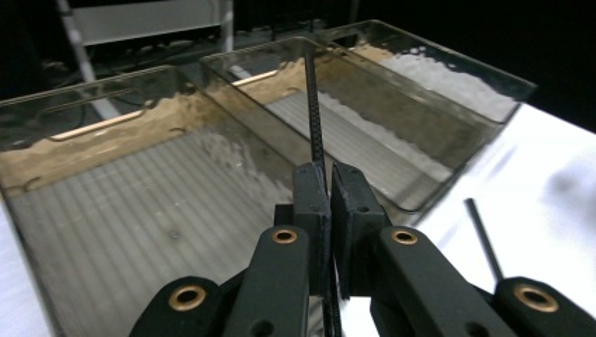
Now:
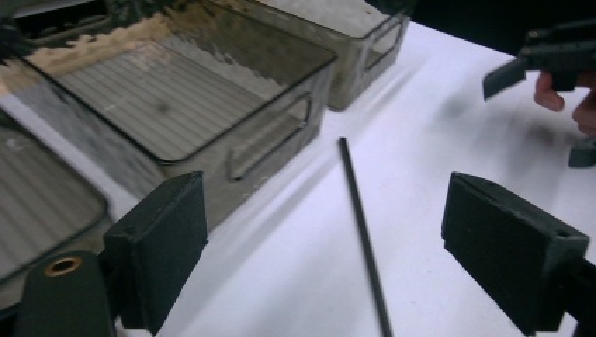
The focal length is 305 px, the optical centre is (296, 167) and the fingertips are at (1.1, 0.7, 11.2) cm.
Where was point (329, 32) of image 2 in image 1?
[473, 115]
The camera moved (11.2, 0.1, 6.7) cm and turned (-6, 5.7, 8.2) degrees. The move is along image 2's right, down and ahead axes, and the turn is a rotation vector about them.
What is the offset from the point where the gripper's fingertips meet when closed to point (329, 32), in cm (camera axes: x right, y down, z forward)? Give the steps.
In image 1: (473, 115)
Lens distortion: small
Without the rotation = (473, 115) rotated by (6, -5.7, -8.2) degrees = (428, 63)
Shift in x = 428 - 329 = 99 px
Pixels from centre = 428 - 296 = 132 px
Depth = (focal length * move right - pixels from centre * move ahead) / shift = (305 * 11.2 - 132 * 6.7) / 99 = (3416 - 884.4) / 99 = 2531.6 / 99 = 25.6 cm
Right of the camera = (x - centre x) * depth / focal length = (329 - 296) * 25.6 / 305 = 2.8 cm
Down from the camera = (y - centre y) * depth / focal length = (32 - 167) * 25.6 / 305 = -11.3 cm
Offset = (right, down, depth) - fingertips = (2.8, -11.3, 25.6) - (1.1, 0.7, 11.2) = (1.7, -12.0, 14.4) cm
Would the fingertips close on that exact spot? no
